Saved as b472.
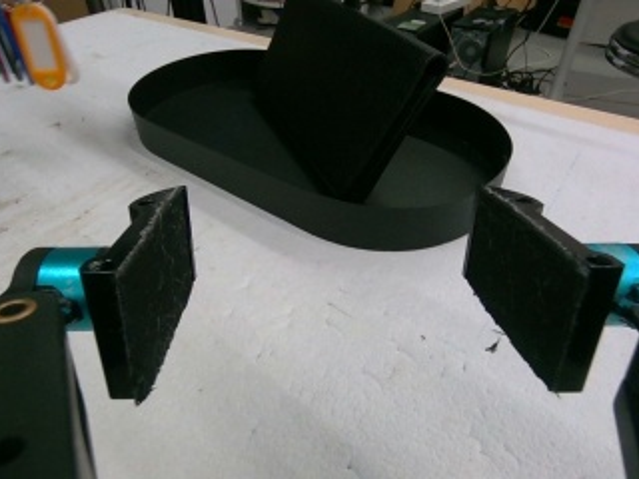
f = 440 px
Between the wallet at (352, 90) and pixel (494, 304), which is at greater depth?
the wallet at (352, 90)
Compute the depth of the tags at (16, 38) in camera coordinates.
23.7 cm
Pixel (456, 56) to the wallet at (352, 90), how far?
156.9 cm
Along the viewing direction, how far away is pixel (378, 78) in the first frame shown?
25.0 cm
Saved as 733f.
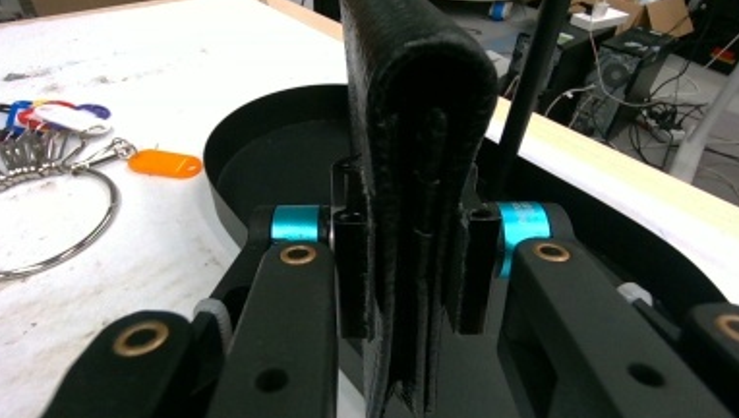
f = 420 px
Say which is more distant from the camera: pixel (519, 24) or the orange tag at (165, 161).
pixel (519, 24)
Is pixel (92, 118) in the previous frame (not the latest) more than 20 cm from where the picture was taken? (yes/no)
yes
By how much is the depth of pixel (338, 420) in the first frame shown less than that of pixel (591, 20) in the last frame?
121.3 cm
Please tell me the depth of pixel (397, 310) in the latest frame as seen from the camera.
9.2 cm
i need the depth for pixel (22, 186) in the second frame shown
25.3 cm
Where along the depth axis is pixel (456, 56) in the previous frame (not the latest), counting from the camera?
163.8 cm
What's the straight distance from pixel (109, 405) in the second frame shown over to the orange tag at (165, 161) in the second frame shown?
25.6 cm
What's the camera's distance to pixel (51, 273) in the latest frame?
20.6 cm
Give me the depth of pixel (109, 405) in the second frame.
4.6 cm
